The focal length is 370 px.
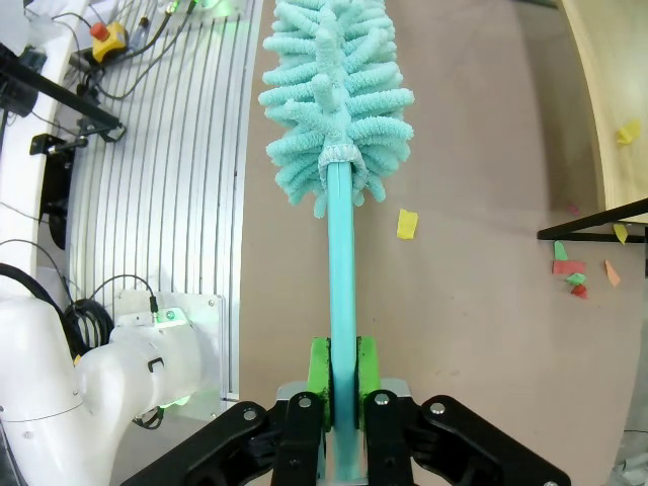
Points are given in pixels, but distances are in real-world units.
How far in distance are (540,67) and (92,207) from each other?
88.6 cm

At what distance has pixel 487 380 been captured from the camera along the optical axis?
424 mm

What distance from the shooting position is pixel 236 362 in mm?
622

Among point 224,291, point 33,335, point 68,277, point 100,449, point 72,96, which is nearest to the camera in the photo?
point 33,335

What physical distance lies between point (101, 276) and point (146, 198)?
0.20 metres

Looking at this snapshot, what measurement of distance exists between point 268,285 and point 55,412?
309mm

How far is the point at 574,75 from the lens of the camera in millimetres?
420

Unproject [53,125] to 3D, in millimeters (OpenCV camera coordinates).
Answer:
(-596, -279, 619)

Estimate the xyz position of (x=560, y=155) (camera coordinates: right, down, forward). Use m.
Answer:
(0.330, -0.133, 0.420)

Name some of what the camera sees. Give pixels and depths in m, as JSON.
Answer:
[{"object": "shelf", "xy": [618, 91], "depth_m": 0.263}]

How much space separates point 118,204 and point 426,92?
619 mm

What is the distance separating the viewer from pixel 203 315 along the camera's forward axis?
62.8cm

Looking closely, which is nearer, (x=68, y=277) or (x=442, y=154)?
(x=442, y=154)

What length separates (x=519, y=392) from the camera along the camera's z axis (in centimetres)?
41.5

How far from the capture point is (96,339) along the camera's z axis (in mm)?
656

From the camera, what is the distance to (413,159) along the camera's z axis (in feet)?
1.48

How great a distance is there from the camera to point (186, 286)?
2.104 feet

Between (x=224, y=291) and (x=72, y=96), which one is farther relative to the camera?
(x=224, y=291)
